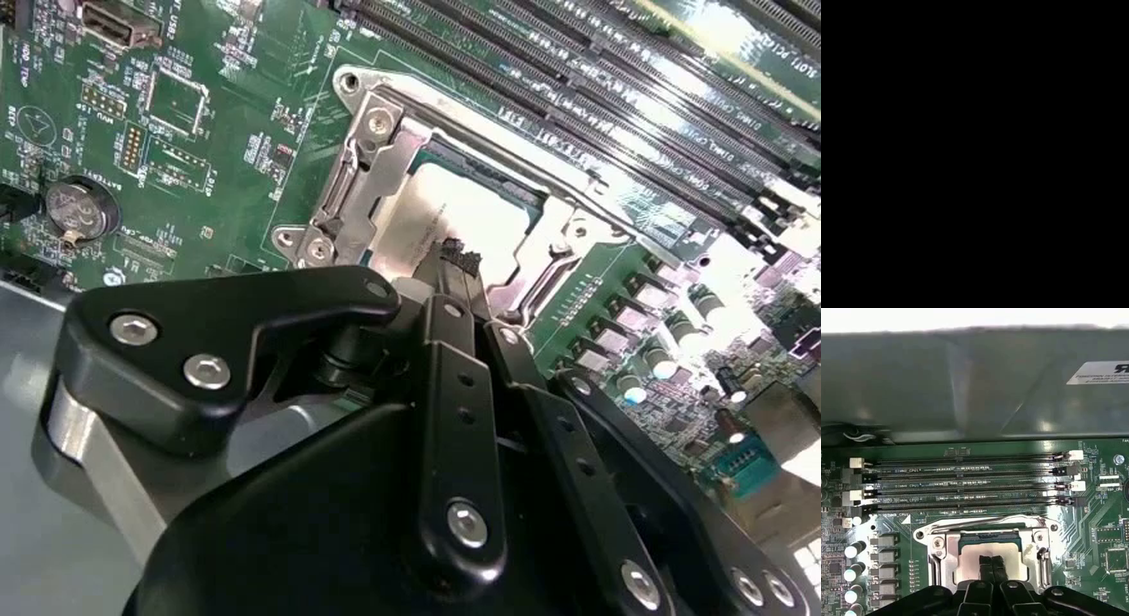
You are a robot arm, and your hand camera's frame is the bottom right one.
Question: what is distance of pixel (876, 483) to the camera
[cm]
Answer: 17.2 centimetres

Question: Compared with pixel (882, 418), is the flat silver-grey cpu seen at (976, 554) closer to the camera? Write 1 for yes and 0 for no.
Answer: 0

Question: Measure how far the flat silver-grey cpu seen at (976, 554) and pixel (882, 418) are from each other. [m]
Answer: 0.105 metres

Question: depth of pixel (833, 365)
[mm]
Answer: 72 millimetres

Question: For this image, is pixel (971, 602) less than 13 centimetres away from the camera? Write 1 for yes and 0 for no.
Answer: 1

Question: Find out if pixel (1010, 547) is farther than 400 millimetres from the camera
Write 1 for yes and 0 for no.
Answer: 0

